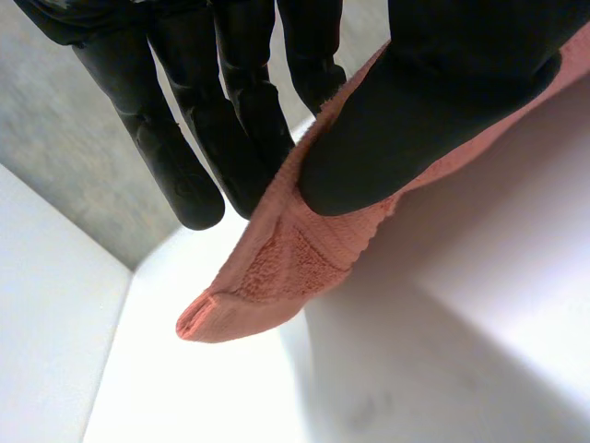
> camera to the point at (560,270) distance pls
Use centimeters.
17.6 cm.
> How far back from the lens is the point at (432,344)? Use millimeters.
188 mm.
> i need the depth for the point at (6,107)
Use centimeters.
56.8 cm.
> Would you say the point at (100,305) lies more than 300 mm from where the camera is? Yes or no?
Yes.
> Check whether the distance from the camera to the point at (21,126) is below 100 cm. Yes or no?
Yes.
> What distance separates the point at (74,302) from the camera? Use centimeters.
49.1 cm.
